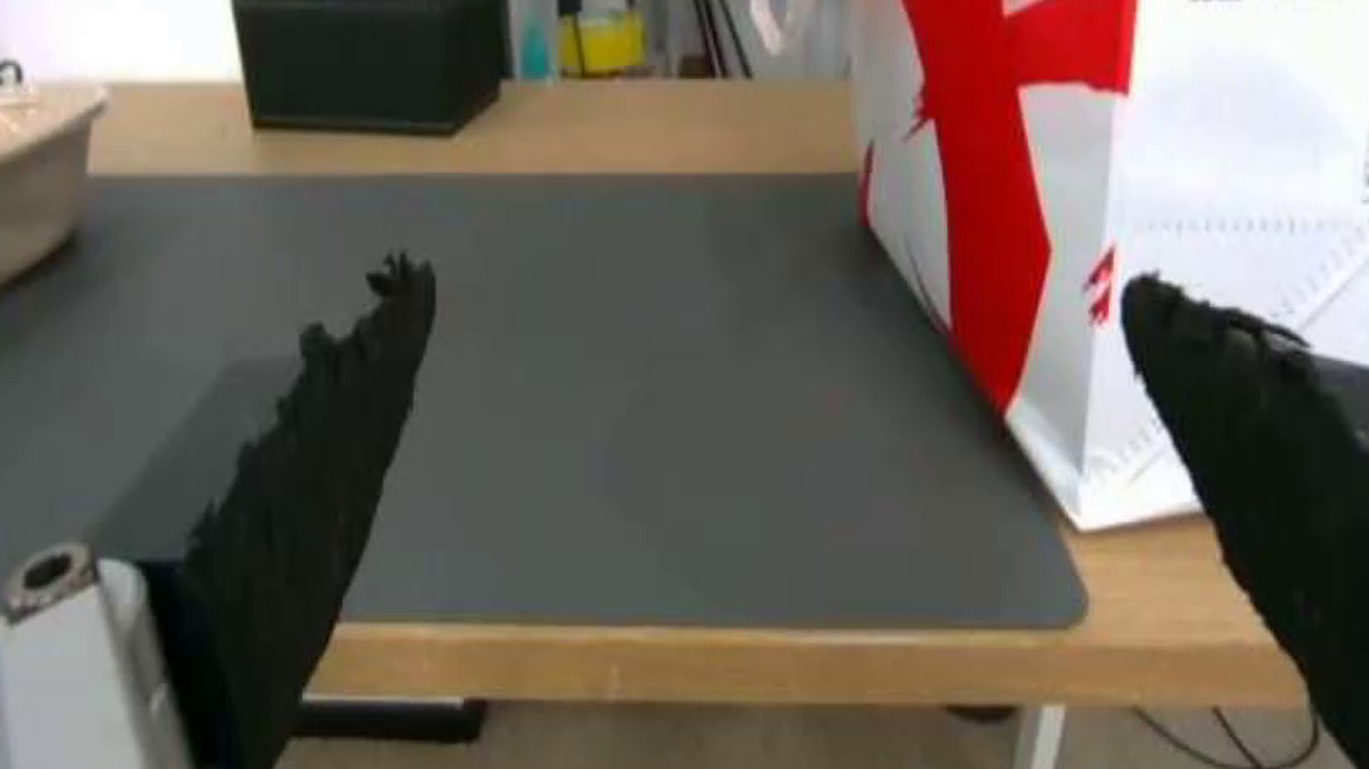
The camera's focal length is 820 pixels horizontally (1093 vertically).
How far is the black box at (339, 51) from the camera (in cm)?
73.3
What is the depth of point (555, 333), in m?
0.455
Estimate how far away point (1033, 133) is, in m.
0.305
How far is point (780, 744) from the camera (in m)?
1.277
